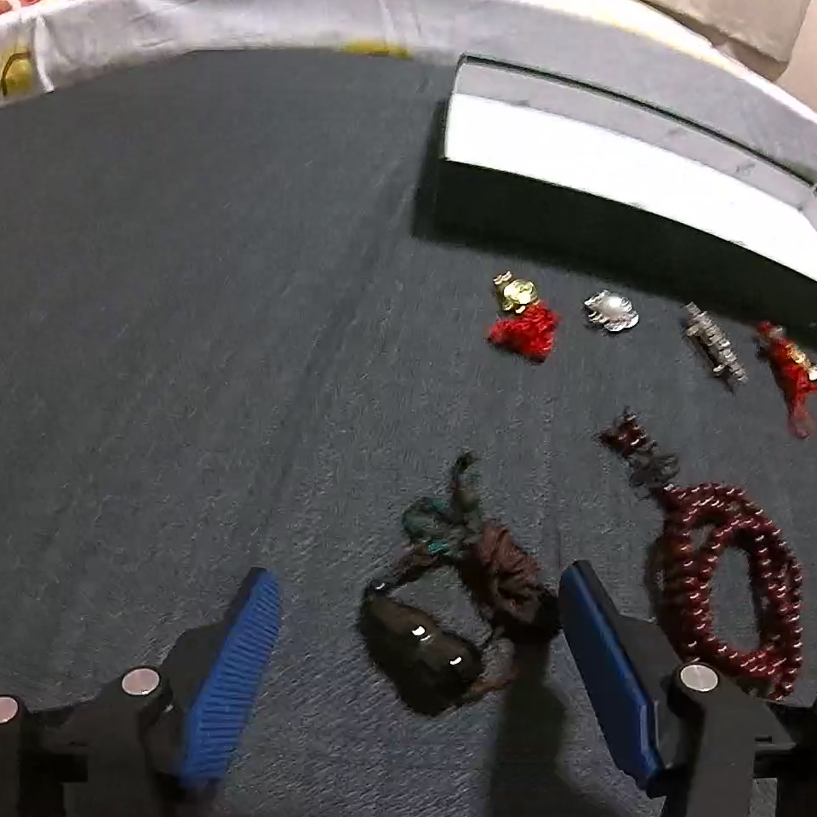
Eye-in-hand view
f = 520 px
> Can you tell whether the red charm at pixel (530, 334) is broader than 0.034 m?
No.
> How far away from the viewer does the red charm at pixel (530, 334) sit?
The depth is 0.175 m.
